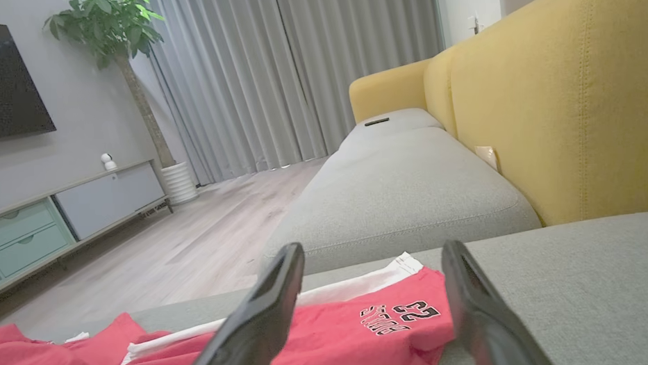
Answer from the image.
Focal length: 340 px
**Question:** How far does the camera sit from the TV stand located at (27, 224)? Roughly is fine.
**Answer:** approx. 7 feet

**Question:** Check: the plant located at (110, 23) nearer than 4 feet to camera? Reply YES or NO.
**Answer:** NO

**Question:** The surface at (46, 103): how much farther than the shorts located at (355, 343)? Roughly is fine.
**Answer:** approx. 8 feet

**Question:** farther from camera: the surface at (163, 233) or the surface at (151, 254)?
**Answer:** the surface at (163, 233)

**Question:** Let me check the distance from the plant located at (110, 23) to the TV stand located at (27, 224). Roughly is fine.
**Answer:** approx. 6 feet

